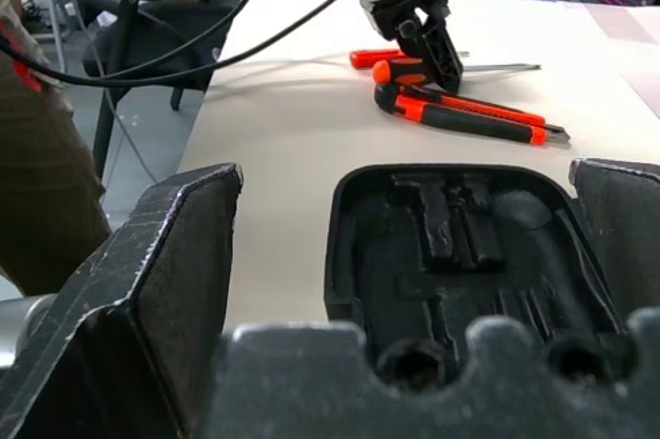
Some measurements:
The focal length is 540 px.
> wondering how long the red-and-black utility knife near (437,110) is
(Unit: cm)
15.1 cm
